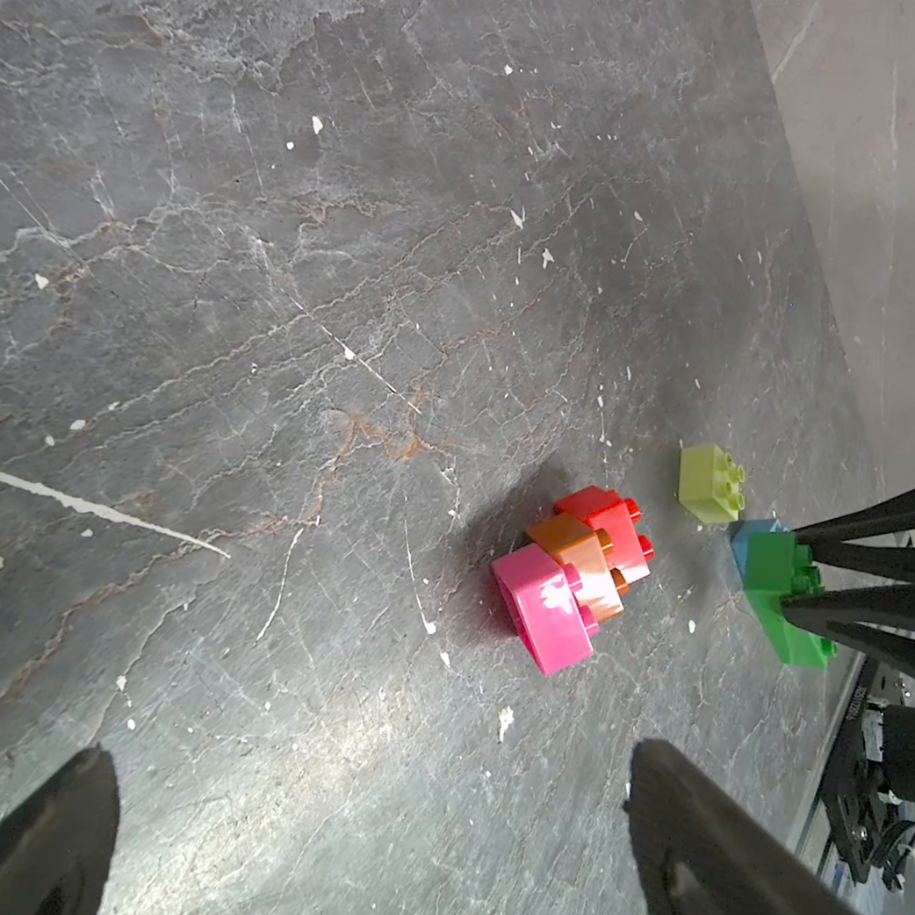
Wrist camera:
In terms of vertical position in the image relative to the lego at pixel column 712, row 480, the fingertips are further down.
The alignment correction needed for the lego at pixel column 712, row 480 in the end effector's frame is 19cm to the right and 7cm down.
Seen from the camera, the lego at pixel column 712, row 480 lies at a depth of 33cm.
